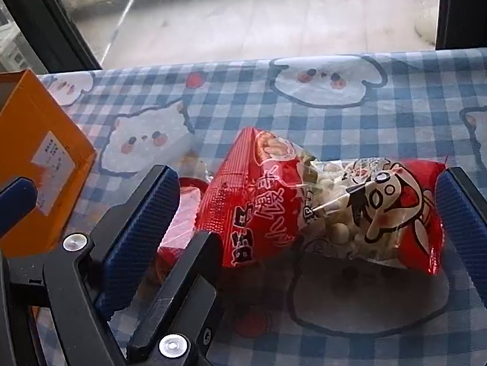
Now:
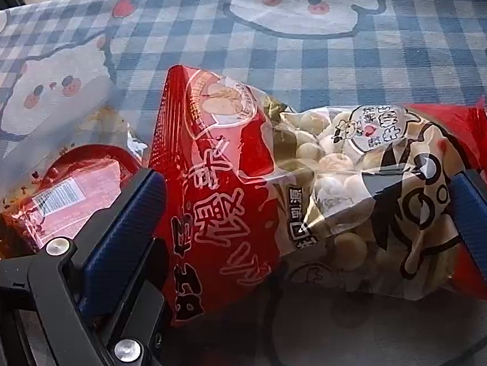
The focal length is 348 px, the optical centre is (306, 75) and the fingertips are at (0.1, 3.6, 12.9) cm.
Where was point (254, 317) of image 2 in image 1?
[283, 285]
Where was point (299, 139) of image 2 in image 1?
[320, 175]
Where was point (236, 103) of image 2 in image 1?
[284, 151]
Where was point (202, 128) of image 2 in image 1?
[263, 160]
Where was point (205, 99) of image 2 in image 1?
[266, 147]
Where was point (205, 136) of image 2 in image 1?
[264, 164]
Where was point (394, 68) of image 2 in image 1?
[387, 129]
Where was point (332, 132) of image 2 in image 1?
[341, 175]
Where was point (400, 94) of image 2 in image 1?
[389, 147]
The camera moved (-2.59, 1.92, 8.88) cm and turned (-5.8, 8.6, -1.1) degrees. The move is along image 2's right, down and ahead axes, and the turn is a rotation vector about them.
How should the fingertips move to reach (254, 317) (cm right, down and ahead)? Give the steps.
Match in image 1: (283, 285)
Lens distortion: large, but it has little effect on this depth
With the camera's turn undone = (283, 285) rotated by (5.8, -8.6, 1.1) degrees = (229, 242)
Shift in y = 242 − 317 = -75 px
Pixels from centre = 242 − 75 = 167 px
Depth = (focal length × move down − pixels from centre × move ahead) / shift = (348 × 1.92 − 167 × 8.88) / (-75) = (668.16 − 1482.96) / (-75) = -814.8 / (-75) = 10.9 cm
Right of the camera ≈ -2.0 cm
Down from the camera ≈ 9.3 cm
Offset = (right, down, depth) − fingertips = (-2.0, 9.3, 10.9) − (0.1, 3.6, 12.9) = (-2.1, 5.7, -2.0) cm
Between the fingers? no
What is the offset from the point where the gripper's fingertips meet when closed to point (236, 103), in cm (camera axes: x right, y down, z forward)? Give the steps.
Match in image 1: (284, 151)
Lens distortion: too large to triangulate
Depth by eye ≈ 12.9 cm
Right of the camera = (x − centre x) × depth / focal length = (236 − 306) × 12.9 / 348 = -2.6 cm
Down from the camera = (y − centre y) × depth / focal length = (103 − 75) × 12.9 / 348 = 1.0 cm
Offset = (right, down, depth) − fingertips = (-2.6, 1.0, 12.9) − (0.1, 3.6, 12.9) = (-2.7, -2.6, 0.0) cm
Between the fingers? no
